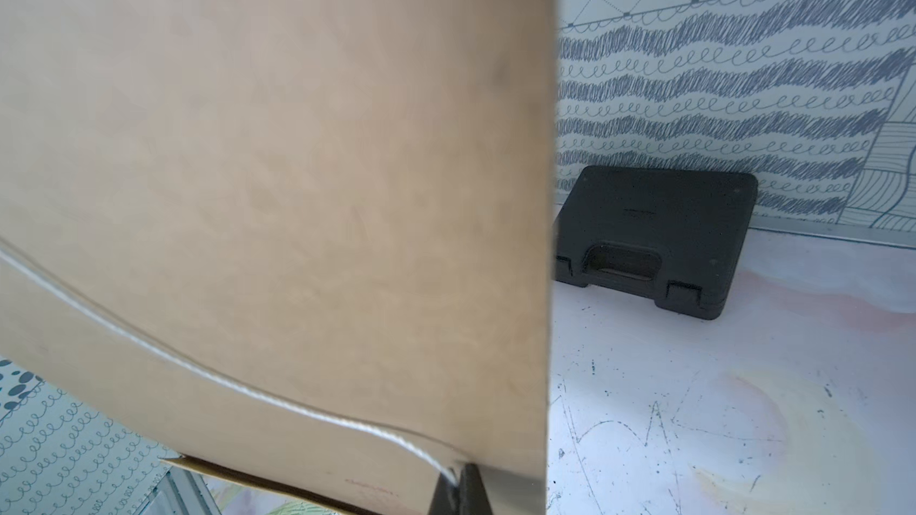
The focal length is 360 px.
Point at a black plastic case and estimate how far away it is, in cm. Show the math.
Position in the image: (653, 234)
Edge pixels: (634, 294), (667, 169)
Apparent size = √((667 - 634)² + (294 - 169)²) = 129 px
Physical size ≈ 18.3 cm
Depth = focal length × physical size / apparent size = 360 × 18.3 / 129 = 51.1 cm
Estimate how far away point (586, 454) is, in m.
0.422
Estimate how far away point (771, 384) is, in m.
0.387
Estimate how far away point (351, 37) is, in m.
0.036
